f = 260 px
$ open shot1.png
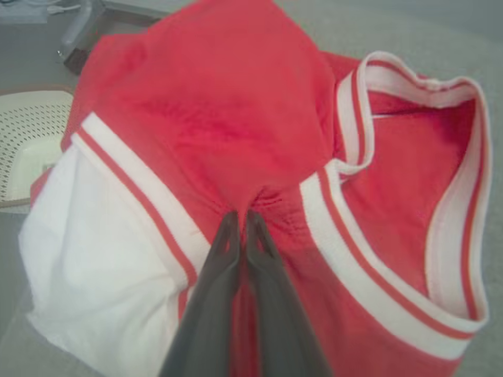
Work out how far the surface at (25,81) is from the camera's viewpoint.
about 69.0 centimetres

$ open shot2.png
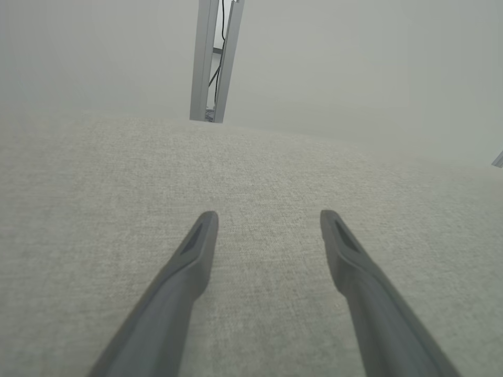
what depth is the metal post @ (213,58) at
about 49.3 centimetres

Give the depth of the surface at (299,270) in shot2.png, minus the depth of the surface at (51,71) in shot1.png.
-57.2 centimetres

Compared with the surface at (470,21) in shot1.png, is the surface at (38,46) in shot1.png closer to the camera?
no

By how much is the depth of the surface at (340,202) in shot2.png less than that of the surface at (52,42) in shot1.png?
55.1 centimetres

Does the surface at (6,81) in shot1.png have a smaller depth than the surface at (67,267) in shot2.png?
no

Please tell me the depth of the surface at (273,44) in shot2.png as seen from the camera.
about 49.6 centimetres

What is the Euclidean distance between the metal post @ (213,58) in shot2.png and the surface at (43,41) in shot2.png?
about 26.7 centimetres

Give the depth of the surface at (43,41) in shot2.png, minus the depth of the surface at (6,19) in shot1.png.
-34.1 centimetres

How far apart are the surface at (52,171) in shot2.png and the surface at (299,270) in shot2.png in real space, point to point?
about 14.4 centimetres

